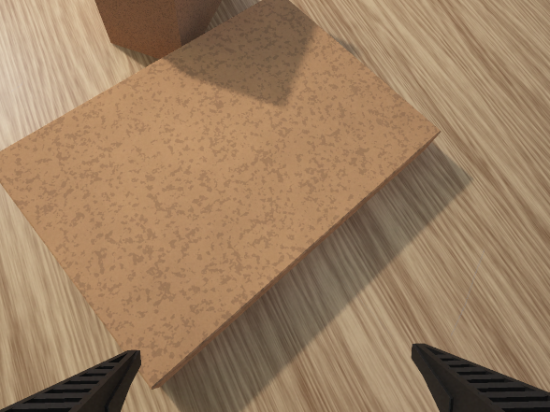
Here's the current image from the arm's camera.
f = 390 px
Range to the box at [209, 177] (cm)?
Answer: 21.8 cm
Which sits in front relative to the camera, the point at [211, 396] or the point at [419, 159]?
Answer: the point at [211, 396]
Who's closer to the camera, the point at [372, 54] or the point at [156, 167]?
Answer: the point at [156, 167]
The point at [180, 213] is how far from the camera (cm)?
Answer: 20.8 cm
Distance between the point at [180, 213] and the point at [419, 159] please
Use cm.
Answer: 16.4 cm
